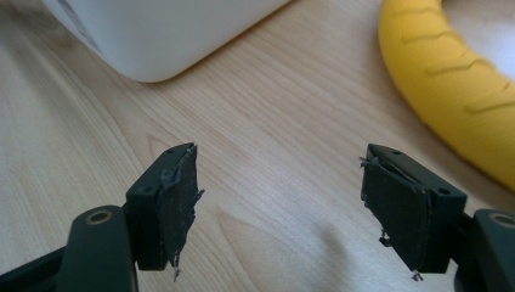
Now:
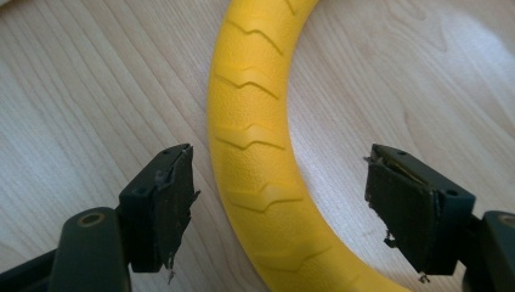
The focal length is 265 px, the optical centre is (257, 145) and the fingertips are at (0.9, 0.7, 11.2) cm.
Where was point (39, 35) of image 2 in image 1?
[232, 70]
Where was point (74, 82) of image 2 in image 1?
[267, 92]
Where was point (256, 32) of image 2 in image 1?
[429, 8]
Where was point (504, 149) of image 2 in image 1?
out of view
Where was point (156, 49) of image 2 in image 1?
[321, 63]
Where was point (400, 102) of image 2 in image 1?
out of view
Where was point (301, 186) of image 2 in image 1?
out of view
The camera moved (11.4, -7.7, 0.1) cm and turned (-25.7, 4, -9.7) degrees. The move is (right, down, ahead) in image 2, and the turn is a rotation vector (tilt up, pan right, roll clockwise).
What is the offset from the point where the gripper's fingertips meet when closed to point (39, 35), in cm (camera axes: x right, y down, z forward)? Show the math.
Match in image 1: (232, 70)
Lens distortion: small
With the camera's turn undone = (232, 70) rotated by (25.7, -4, 9.7) degrees = (232, -97)
Shift in x = 232 - 39 = 193 px
Pixels from centre = 232 - 257 = -25 px
Depth = (focal length * move right - pixels from centre * move ahead) / shift = (265 * 11.4 - (-25) * 0.1) / 193 = (3021 - (-2.5)) / 193 = 3023.5 / 193 = 15.7 cm
Right of the camera = (x - centre x) * depth / focal length = (39 - 257) * 15.7 / 265 = -12.9 cm
Down from the camera = (y - centre y) * depth / focal length = (35 - 145) * 15.7 / 265 = -6.5 cm
Offset = (right, down, depth) - fingertips = (-12.9, -6.5, 15.7) - (0.9, 0.7, 11.2) = (-13.8, -7.2, 4.5) cm
If I closed now, would that point be between the fingertips? no
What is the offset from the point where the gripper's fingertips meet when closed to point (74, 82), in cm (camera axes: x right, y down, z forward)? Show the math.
Match in image 1: (267, 92)
Lens distortion: small
With the camera's turn undone = (267, 92) rotated by (25.7, -4, 9.7) degrees = (271, -52)
Shift in x = 271 - 74 = 197 px
Pixels from centre = 271 - 257 = 14 px
Depth = (focal length * move right - pixels from centre * move ahead) / shift = (265 * 11.4 - 14 * 0.1) / 197 = (3021 - 1.4) / 197 = 3019.6 / 197 = 15.3 cm
Right of the camera = (x - centre x) * depth / focal length = (74 - 257) * 15.3 / 265 = -10.6 cm
Down from the camera = (y - centre y) * depth / focal length = (82 - 145) * 15.3 / 265 = -3.6 cm
Offset = (right, down, depth) - fingertips = (-10.6, -3.6, 15.3) - (0.9, 0.7, 11.2) = (-11.5, -4.3, 4.1) cm
If I closed now, would that point be between the fingertips? no
